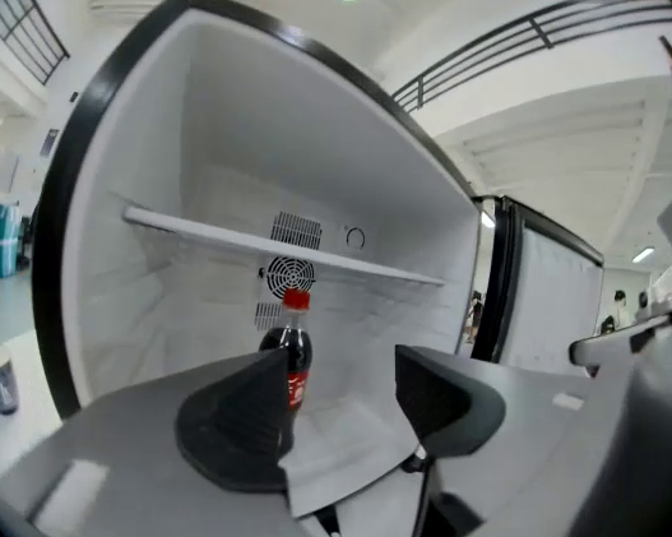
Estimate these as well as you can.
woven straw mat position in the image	Woven straw mat not visible.
point (329, 144) range from camera	17 cm.
greater camera distance (point (420, 109), the bottle seen at (293, 357))	Point (420, 109).
